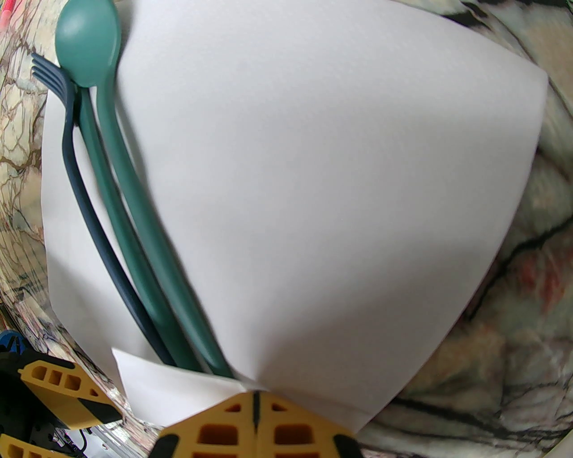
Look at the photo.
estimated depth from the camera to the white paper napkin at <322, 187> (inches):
2.6
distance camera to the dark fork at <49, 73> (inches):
3.6
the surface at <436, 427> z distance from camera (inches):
2.5
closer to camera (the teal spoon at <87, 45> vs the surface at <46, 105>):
teal spoon at <87, 45>
